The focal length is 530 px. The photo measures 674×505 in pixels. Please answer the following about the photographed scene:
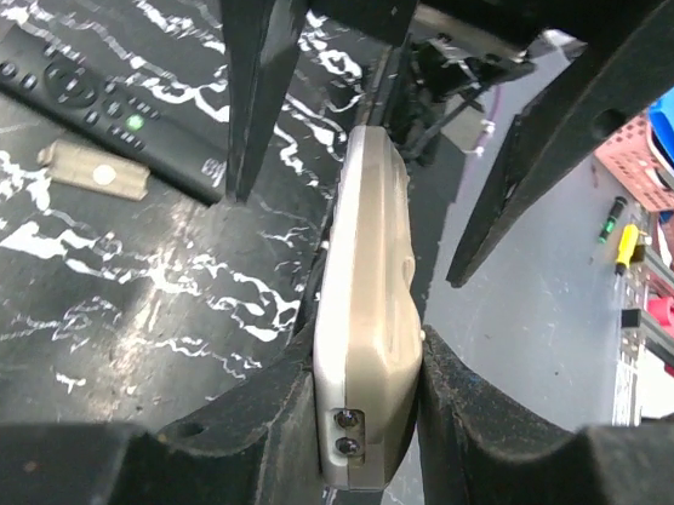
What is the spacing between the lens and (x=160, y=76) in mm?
382

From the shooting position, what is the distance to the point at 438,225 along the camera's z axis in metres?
0.526

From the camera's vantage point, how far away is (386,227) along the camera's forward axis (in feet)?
0.442

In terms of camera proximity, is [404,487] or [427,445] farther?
[404,487]

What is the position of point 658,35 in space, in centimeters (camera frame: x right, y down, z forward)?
(7.7, -5.2, 12.0)

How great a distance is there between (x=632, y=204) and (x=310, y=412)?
33.98 inches

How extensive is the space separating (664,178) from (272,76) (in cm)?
77.0

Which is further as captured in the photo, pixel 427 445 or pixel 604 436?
pixel 427 445

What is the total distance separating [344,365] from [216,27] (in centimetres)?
37.9

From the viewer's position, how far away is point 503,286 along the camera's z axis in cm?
57.8

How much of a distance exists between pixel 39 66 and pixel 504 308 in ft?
1.555

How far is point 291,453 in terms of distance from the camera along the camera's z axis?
0.281 ft

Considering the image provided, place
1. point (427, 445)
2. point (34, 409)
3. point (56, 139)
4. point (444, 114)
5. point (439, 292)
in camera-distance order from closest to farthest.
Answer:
point (427, 445), point (34, 409), point (56, 139), point (439, 292), point (444, 114)

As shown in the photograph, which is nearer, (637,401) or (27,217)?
(27,217)

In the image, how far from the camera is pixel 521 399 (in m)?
0.569

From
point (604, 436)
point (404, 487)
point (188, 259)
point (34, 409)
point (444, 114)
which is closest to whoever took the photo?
point (604, 436)

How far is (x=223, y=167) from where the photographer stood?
0.383 meters

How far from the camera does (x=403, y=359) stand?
4.20 inches

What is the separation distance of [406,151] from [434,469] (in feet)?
1.433

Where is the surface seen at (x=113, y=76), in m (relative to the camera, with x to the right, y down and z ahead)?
(-0.148, -0.117, 0.362)

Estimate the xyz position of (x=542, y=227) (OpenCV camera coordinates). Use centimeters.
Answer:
(26.1, -3.2, 64.5)

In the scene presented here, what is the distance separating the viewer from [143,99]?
0.372m

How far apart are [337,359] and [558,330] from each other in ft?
1.966
